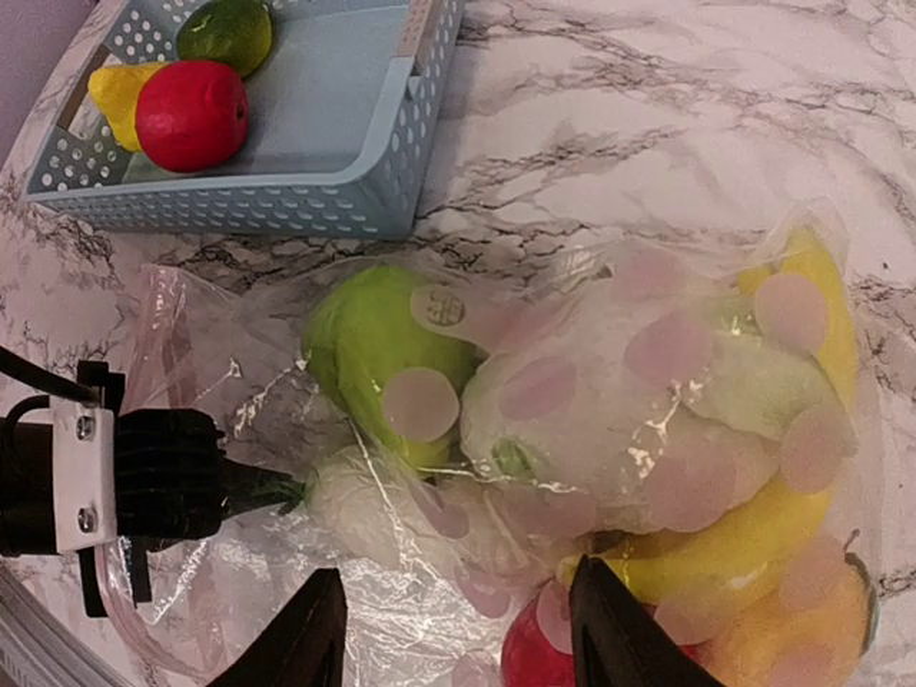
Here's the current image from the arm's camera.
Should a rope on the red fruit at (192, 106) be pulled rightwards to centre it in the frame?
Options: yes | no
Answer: yes
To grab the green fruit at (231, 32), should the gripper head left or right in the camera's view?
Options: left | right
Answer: left
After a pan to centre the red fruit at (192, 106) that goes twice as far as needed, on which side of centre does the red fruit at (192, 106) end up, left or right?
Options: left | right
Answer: right
